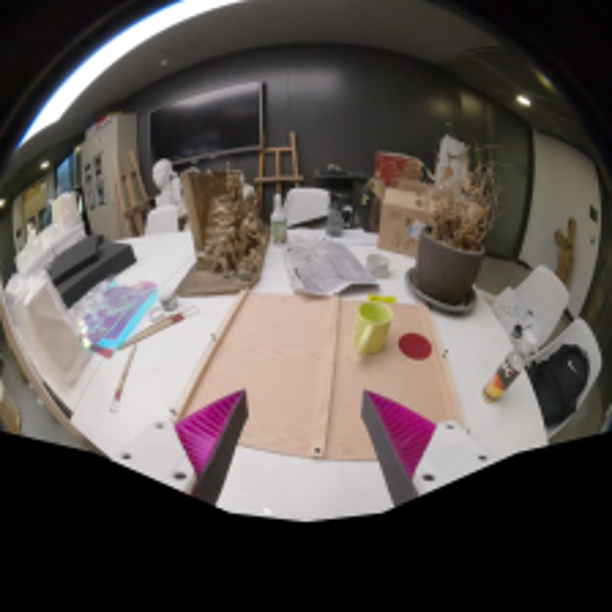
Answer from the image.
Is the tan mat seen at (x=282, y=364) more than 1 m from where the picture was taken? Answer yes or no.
no

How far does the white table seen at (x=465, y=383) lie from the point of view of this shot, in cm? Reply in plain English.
Along the camera's viewing axis, the white table seen at (x=465, y=383) is 43.9 cm out.

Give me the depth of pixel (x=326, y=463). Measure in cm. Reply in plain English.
Pixel (x=326, y=463) appears at a camera distance of 33.3 cm.

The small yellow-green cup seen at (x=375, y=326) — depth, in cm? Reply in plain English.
Measured from the camera, the small yellow-green cup seen at (x=375, y=326) is 47.5 cm away.

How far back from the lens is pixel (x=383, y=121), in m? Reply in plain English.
Pixel (x=383, y=121) is at a depth of 1.883 m.

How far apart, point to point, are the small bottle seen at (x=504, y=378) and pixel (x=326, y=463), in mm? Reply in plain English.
Measured point to point, the small bottle seen at (x=504, y=378) and pixel (x=326, y=463) are 395 mm apart.

